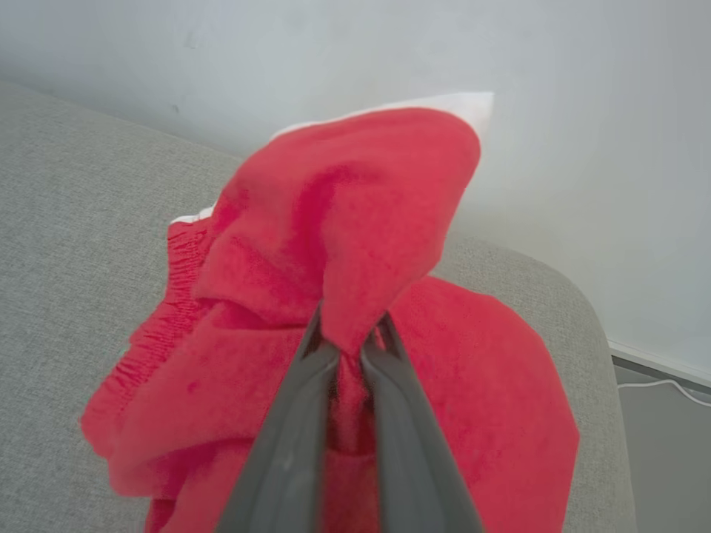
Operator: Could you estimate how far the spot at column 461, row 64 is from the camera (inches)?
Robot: Around 13.4 in.
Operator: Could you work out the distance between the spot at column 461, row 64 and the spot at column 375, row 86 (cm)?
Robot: Around 8.5 cm.
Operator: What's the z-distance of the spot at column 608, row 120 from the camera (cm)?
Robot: Around 35.7 cm.
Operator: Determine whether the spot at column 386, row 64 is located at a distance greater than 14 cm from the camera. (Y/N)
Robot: Y.
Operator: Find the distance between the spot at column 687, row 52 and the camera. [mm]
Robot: Around 294 mm.
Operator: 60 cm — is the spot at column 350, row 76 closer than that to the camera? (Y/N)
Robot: Y.
